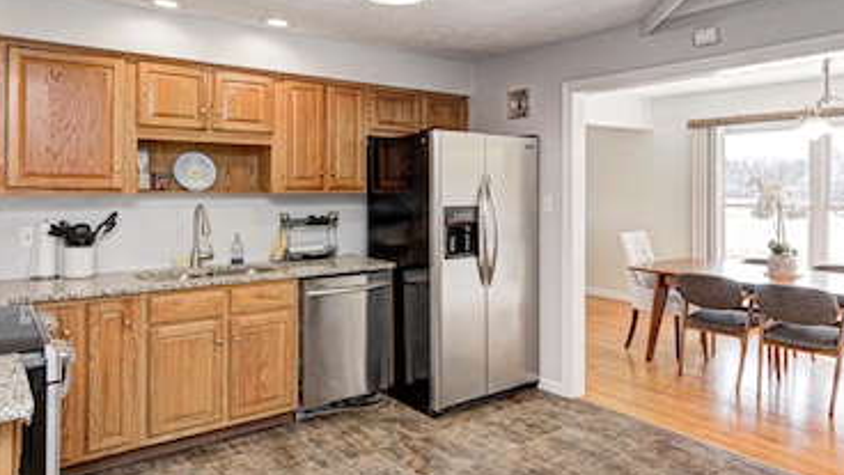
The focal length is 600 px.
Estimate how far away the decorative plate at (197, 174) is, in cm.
368.3
